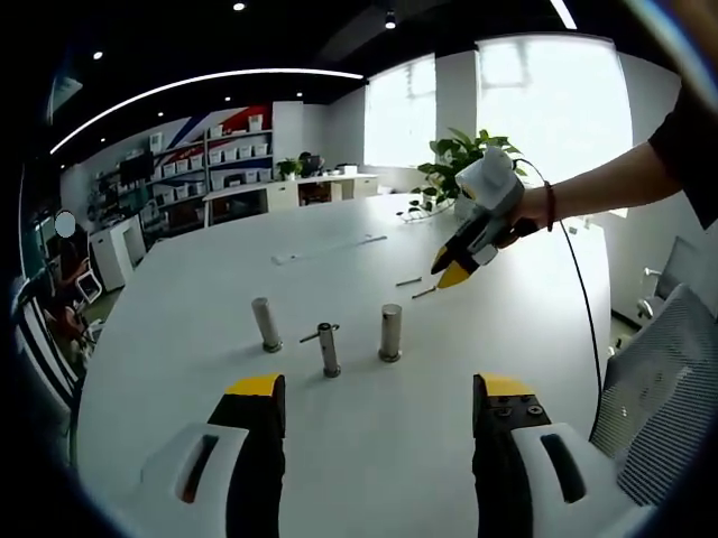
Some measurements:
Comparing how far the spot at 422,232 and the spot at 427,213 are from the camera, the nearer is the spot at 422,232.
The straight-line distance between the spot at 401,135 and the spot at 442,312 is 374.1 centimetres.
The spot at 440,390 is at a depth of 21.0 centimetres.
